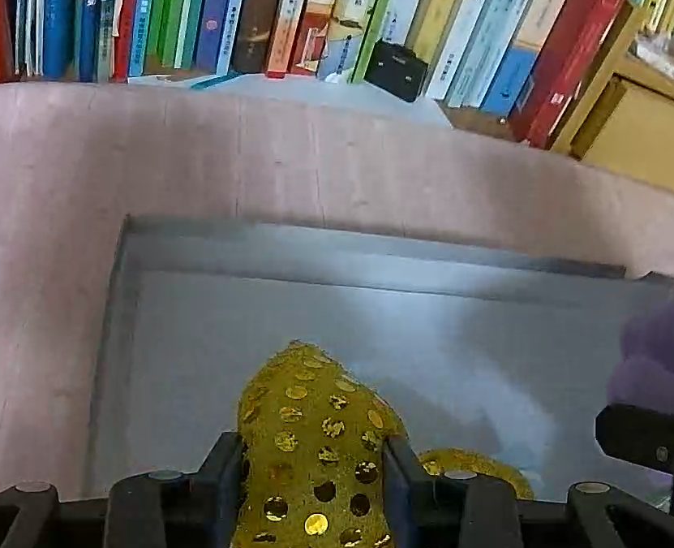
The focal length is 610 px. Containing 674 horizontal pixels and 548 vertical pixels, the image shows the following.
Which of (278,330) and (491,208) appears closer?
(278,330)

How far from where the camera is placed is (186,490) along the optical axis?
100mm

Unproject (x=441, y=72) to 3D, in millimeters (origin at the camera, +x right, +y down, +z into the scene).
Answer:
(72, -138, 397)

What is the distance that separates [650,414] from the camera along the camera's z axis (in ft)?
0.549

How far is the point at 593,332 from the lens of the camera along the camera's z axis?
0.961 feet

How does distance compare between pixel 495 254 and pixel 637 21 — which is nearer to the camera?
pixel 495 254

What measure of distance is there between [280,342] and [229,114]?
0.507 feet

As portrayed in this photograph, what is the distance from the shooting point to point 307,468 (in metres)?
0.136

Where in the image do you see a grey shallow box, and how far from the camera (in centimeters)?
(114, 376), 20.1 centimeters

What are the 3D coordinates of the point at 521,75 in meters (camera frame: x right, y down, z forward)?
(0.129, -0.139, 0.395)

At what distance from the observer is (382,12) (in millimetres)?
359

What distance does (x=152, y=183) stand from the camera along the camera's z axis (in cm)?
28.3

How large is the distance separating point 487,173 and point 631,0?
0.153 metres

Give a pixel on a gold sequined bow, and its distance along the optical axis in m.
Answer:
[313, 449], 0.138 m

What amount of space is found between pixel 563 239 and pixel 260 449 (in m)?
0.262

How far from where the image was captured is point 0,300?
0.219 m

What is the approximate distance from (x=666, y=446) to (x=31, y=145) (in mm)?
300

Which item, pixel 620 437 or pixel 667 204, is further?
pixel 667 204

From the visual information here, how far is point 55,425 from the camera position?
19.5 centimetres
